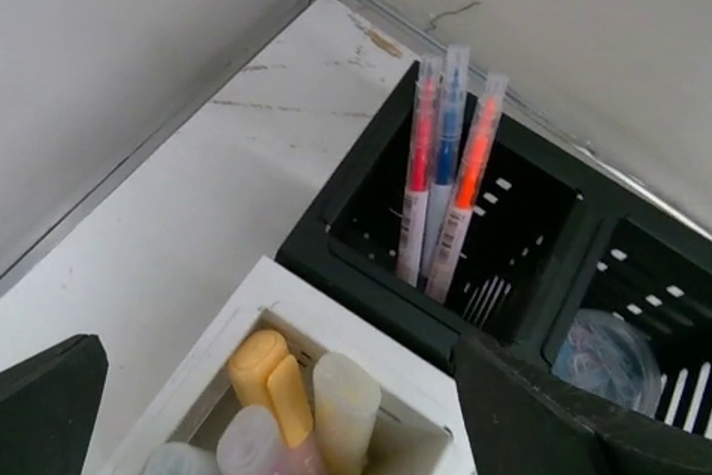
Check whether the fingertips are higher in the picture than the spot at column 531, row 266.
No.
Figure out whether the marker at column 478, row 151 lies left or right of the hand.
Right for the marker at column 478, row 151.
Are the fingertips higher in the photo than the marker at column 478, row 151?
No.
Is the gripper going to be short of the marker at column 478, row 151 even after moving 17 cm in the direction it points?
no
